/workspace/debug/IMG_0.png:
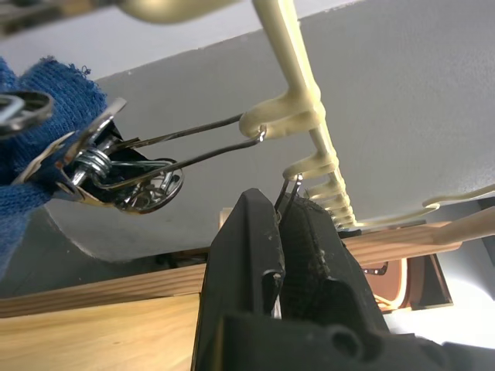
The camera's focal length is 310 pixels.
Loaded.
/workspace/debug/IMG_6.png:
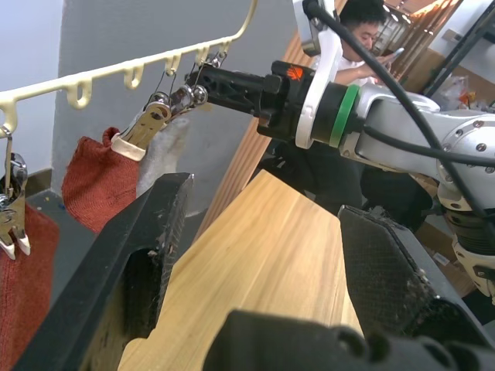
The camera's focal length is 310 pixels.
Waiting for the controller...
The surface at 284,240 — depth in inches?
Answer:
~19.4 inches.
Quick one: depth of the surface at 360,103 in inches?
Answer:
~8.2 inches.
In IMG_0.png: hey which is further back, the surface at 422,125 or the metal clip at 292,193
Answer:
The surface at 422,125.
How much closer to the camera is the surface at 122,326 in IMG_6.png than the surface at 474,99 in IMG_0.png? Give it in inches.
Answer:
18.6 inches.
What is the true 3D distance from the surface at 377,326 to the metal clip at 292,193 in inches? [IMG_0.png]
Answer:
~1.8 inches.
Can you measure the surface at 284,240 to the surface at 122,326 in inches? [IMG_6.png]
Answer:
~17.5 inches.
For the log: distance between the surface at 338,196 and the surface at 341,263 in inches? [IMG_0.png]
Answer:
~4.7 inches.
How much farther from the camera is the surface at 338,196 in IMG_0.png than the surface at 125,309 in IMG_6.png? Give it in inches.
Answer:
4.7 inches.
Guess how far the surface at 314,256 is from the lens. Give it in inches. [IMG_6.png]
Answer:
~18.8 inches.
